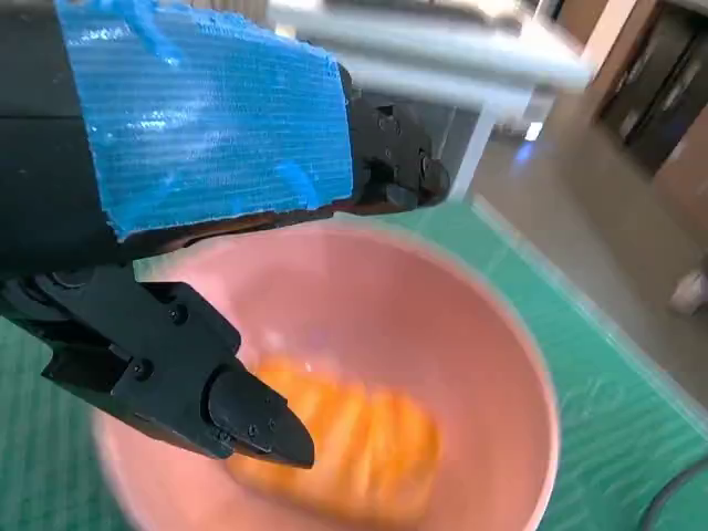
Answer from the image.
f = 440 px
between pixel (542, 492) and pixel (488, 323) which is further from camera
a. pixel (542, 492) b. pixel (488, 323)
Answer: b
Compute the depth of pixel (519, 31) in camera coordinates.
a. 977 millimeters b. 2145 millimeters c. 445 millimeters d. 4709 millimeters
Answer: a
Along the viewing direction, how far away is pixel (583, 343)?
a. 377 millimeters b. 183 millimeters c. 43 millimeters d. 89 millimeters
Answer: a
